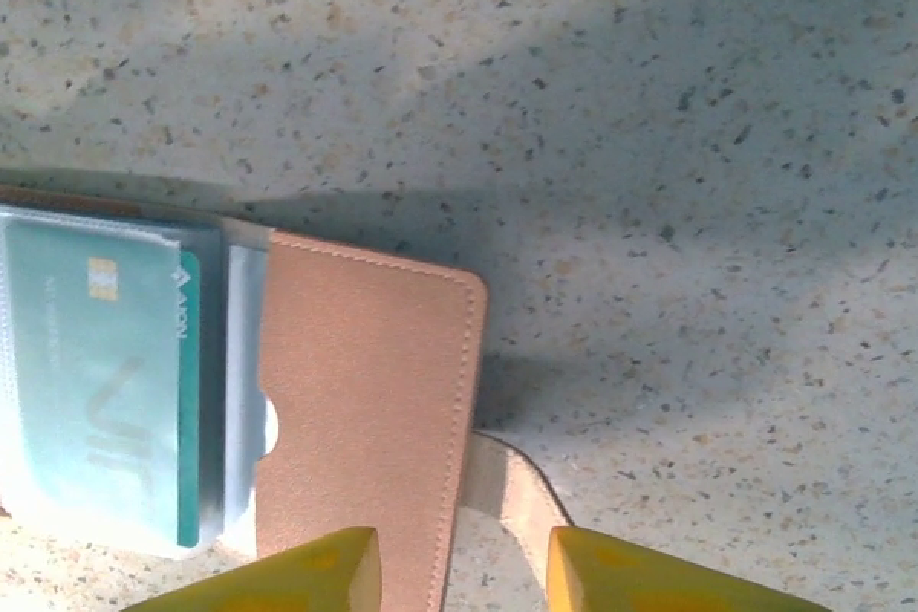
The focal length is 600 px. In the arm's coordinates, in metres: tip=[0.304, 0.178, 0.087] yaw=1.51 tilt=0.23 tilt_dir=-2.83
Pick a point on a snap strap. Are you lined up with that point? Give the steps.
Snap strap: pixel (505, 490)
Where the gripper would land: (481, 427)
Offset right in the image ≈ 0.006 m
Offset up in the image ≈ -0.022 m
Image right, in the arm's axes = (cos(yaw), sin(yaw)) = (cos(1.51), sin(1.51)) = (0.061, 0.998)
Image up, in the arm's axes = (-sin(yaw), cos(yaw)) = (-0.998, 0.061)
Move = offset right × image right + offset up × image up = 0.006 × (0.061, 0.998) + (-0.022) × (-0.998, 0.061) = (0.022, 0.005) m
New position = tip + move = (0.304, 0.178) + (0.022, 0.005) = (0.326, 0.183) m
Distance to move = √(0.022² + 0.005²) = 0.023 m
Lined up (within 0.02 m)? 0.023 ≥ 0.02, so no
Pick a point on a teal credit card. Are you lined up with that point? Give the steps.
Teal credit card: pixel (109, 407)
Where the gripper would land: (481, 427)
Offset right in the image ≈ -0.103 m
Offset up in the image ≈ -0.002 m
Image right, in the arm's axes = (cos(yaw), sin(yaw)) = (cos(1.51), sin(1.51)) = (0.061, 0.998)
Image up, in the arm's axes = (-sin(yaw), cos(yaw)) = (-0.998, 0.061)
Move = offset right × image right + offset up × image up = -0.103 × (0.061, 0.998) + (-0.002) × (-0.998, 0.061) = (-0.004, -0.103) m
New position = tip + move = (0.304, 0.178) + (-0.004, -0.103) = (0.300, 0.075) m
Distance to move = √((-0.004)² + (-0.103)²) = 0.103 m
Lined up (within 0.02 m)? 0.103 ≥ 0.02, so no
